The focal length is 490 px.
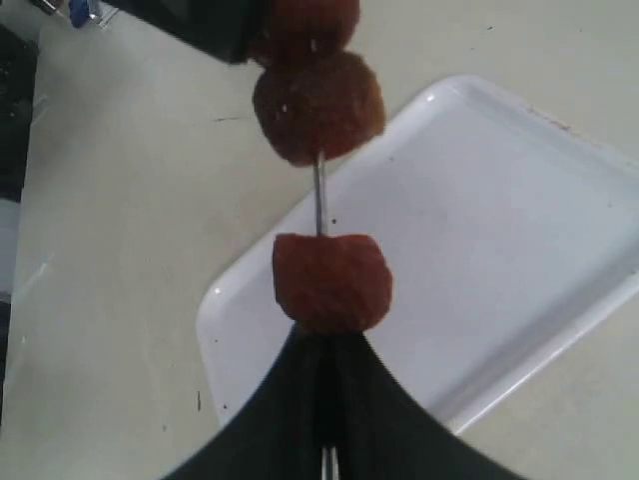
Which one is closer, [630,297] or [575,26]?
[630,297]

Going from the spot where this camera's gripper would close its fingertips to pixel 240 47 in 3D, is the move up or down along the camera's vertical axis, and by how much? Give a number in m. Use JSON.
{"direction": "up", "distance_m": 0.073}

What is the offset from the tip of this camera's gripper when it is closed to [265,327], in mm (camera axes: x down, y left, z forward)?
(38, 37, 211)

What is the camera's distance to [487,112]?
31.4 cm

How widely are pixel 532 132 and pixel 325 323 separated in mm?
233

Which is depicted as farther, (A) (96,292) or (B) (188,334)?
(A) (96,292)

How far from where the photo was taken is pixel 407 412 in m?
0.08

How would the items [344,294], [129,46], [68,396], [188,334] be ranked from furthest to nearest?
[129,46] > [68,396] > [188,334] > [344,294]

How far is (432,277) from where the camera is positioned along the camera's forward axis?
274 millimetres

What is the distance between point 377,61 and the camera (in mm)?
419

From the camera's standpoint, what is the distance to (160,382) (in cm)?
36.7

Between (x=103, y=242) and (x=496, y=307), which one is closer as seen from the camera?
(x=496, y=307)

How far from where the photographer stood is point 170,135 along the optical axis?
23.11 inches

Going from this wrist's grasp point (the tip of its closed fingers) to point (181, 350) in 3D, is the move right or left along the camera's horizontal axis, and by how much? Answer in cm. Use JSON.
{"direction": "left", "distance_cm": 10.4}

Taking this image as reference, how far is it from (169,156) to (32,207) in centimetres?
31.9

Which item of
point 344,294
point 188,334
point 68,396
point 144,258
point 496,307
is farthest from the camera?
point 144,258

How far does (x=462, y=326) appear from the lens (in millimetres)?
250

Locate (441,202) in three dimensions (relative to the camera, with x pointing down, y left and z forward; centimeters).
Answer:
(-1.1, -7.5, 29.7)

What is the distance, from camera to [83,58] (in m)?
1.04

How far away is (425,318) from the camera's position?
0.865ft

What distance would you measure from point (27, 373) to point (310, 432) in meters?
0.52

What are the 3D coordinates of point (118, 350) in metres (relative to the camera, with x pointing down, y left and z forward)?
(0.110, 0.169, 0.420)

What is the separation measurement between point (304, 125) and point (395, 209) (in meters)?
0.21

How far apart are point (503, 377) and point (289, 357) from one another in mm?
162

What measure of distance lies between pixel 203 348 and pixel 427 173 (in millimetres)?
198

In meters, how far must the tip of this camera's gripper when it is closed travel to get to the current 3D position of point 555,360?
0.14

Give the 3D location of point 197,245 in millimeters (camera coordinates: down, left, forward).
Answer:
(22, 106, 434)
